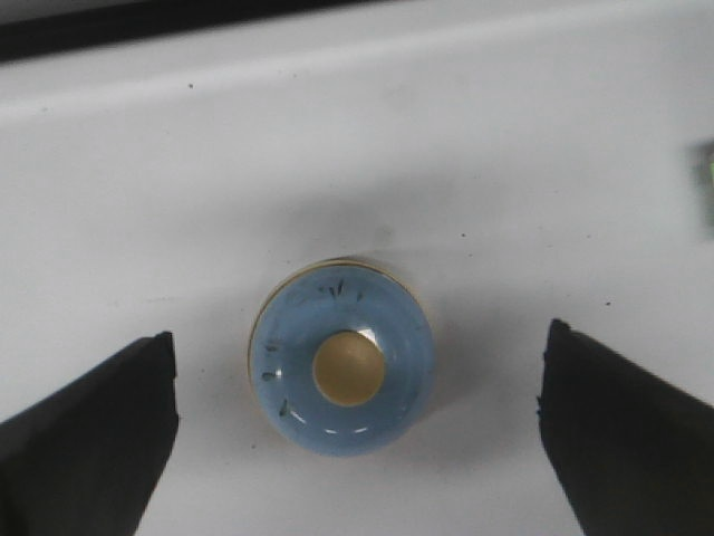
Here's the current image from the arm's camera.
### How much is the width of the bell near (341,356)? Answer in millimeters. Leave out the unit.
56

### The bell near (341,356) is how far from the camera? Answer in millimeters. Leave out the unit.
155

